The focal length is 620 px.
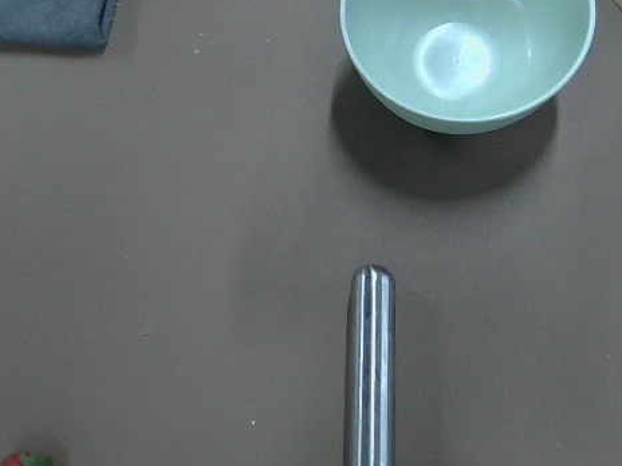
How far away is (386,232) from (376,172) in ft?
0.124

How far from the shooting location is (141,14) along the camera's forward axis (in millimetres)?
420

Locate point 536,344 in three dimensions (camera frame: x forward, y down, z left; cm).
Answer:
(32.8, 6.1, -12.2)

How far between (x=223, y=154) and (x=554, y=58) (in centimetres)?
20.0

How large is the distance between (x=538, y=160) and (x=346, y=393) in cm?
17.4

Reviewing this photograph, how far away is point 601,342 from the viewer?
1.061ft

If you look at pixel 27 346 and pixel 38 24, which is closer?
pixel 27 346

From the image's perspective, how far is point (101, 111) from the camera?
404mm

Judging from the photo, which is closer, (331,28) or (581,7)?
(581,7)

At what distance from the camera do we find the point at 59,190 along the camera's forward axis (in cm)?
39.3

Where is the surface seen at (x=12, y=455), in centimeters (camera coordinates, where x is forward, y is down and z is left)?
(33.1, 11.6, 15.5)

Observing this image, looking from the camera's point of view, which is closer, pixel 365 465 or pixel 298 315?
pixel 365 465

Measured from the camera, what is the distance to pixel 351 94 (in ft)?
1.259

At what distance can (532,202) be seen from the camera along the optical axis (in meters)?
0.349

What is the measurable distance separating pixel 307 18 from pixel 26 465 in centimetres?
30.5

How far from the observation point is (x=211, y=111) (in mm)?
394

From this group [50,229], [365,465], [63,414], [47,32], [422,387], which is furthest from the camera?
[47,32]

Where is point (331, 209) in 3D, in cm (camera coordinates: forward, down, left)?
(36.5, -1.4, -1.2)

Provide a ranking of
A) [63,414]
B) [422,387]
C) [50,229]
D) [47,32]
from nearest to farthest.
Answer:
[422,387], [63,414], [50,229], [47,32]

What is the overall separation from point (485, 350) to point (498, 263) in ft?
0.162

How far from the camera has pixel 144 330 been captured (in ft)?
1.184

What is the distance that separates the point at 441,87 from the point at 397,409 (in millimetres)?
189

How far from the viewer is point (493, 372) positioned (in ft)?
1.073
